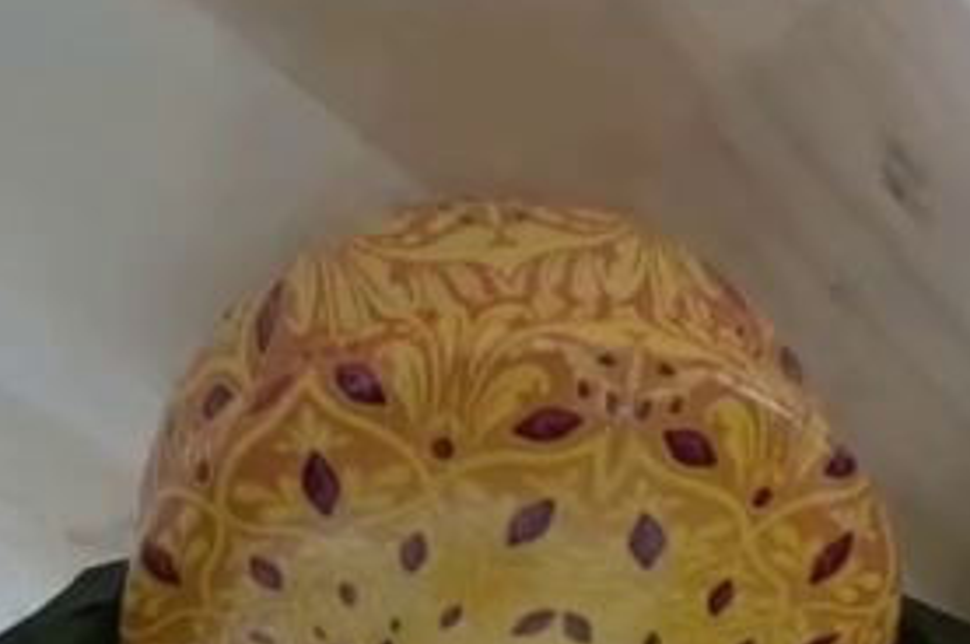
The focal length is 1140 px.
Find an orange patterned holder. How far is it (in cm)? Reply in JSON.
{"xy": [509, 596], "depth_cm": 8.1}
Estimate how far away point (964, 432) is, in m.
0.129
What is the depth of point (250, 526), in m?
0.079
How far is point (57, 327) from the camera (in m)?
0.115
